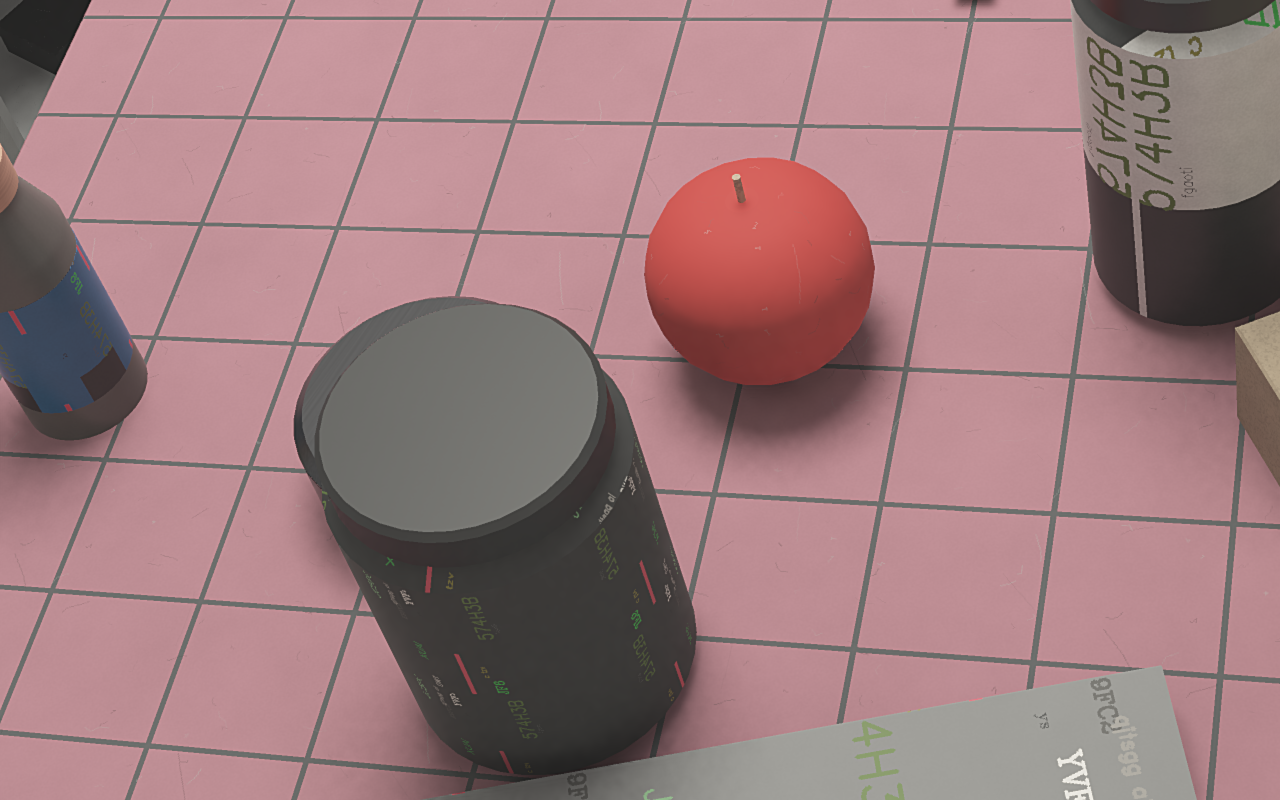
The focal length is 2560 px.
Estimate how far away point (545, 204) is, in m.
0.876
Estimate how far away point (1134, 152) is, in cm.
73.0
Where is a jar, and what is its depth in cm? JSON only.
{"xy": [507, 537], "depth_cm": 64.7}
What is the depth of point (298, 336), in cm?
86.0
